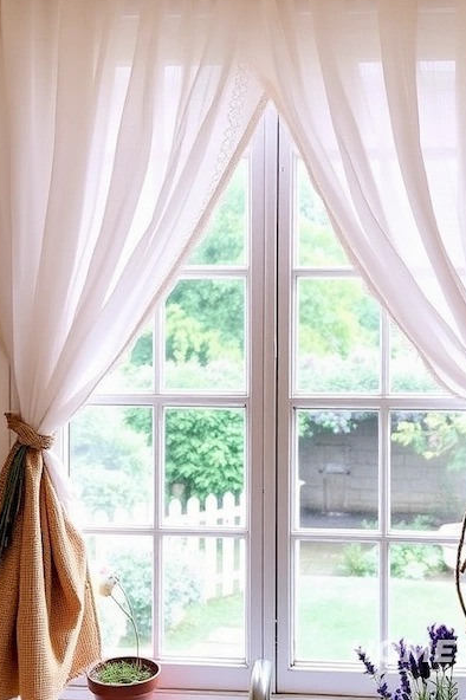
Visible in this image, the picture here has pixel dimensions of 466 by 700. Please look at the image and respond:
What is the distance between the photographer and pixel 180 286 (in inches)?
69.4

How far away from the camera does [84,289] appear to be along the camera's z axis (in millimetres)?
1578

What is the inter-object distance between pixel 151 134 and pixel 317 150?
0.29m

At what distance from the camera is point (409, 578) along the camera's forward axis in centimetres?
169

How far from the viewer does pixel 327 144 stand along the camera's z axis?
1.54m

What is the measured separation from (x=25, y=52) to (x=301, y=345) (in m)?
0.73

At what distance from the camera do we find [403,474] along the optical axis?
1689mm

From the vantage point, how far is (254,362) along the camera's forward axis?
1713 mm

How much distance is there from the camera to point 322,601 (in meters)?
1.72

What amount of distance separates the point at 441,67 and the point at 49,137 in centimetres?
70

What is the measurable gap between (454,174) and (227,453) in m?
0.68

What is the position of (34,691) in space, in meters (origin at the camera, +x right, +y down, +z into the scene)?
(-0.33, 0.58, 1.50)

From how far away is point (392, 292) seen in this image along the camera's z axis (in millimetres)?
1519

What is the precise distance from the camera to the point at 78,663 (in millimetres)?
1624

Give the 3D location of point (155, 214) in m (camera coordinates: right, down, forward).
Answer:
(-0.13, -0.23, 1.55)

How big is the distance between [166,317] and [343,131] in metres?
0.52

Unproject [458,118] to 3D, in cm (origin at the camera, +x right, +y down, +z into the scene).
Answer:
(38, -39, 149)

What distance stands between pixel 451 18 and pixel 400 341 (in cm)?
58
